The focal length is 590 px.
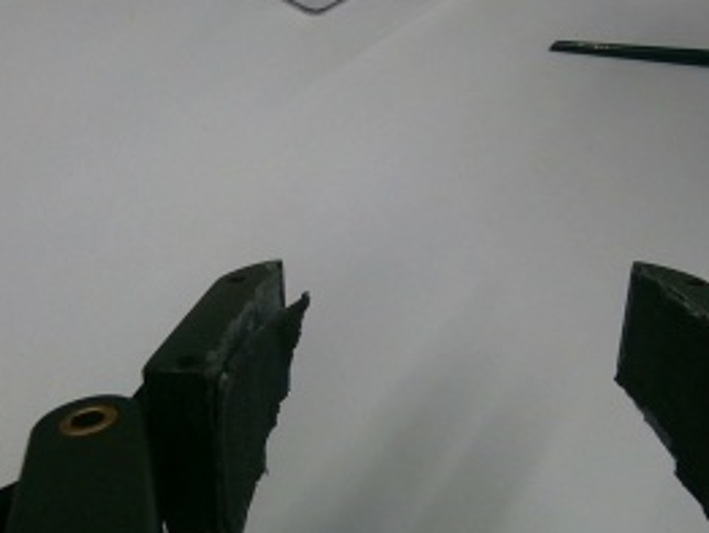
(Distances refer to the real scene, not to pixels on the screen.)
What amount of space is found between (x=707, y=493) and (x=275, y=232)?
0.177 metres

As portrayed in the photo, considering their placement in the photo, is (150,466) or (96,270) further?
(96,270)

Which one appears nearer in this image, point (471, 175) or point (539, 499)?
point (539, 499)

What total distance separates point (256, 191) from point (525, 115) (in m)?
0.133

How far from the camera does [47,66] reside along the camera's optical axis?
0.919 ft

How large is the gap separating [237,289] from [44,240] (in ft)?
0.517

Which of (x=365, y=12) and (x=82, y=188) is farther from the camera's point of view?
(x=365, y=12)

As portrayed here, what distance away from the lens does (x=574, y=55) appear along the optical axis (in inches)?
12.10

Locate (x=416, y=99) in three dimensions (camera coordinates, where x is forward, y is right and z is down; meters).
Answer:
(0.279, 0.030, -0.079)

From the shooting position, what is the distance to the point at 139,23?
30.4cm

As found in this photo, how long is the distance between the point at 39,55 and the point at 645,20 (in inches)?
12.69

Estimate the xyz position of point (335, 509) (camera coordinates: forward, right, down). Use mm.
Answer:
(169, -5, 70)

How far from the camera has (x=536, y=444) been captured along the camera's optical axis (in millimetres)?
182

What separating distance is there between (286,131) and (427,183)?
0.067m

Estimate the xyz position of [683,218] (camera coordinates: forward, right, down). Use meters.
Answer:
(0.241, 0.141, -0.020)

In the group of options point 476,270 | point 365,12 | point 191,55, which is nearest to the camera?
point 476,270

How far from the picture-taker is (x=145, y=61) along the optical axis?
0.285m

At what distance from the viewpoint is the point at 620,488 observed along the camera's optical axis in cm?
17.4

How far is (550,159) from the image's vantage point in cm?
25.9

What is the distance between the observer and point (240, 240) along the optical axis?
225 millimetres

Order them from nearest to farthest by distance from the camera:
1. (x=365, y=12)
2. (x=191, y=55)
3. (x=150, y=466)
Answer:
(x=150, y=466) < (x=191, y=55) < (x=365, y=12)

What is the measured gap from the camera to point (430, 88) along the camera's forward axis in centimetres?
28.4

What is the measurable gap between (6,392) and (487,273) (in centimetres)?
16.3
